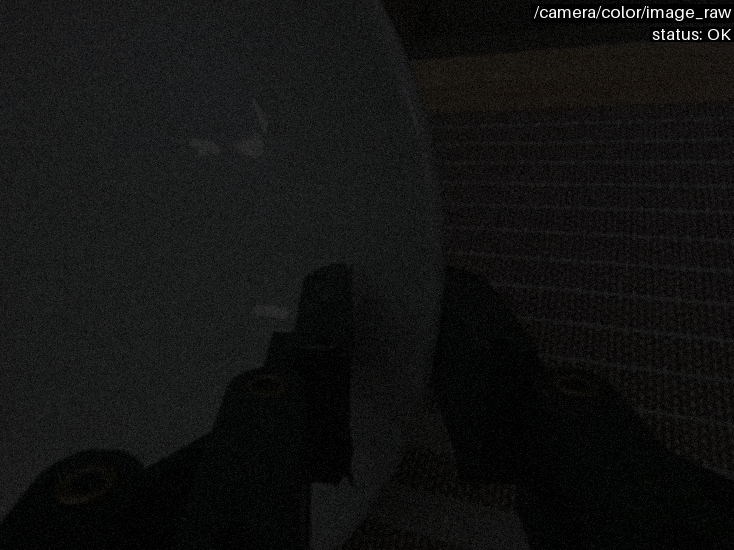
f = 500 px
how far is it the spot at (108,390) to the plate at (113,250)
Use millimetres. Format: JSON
{"answer_mm": 42}
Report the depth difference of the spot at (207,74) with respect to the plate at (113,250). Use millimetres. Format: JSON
{"answer_mm": -28}
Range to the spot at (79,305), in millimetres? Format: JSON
{"answer_mm": 153}
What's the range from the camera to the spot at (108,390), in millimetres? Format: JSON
{"answer_mm": 144}
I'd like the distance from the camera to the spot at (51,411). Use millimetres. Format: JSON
{"answer_mm": 149}
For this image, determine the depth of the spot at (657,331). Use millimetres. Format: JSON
{"answer_mm": 151}
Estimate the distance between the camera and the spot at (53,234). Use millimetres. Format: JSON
{"answer_mm": 157}
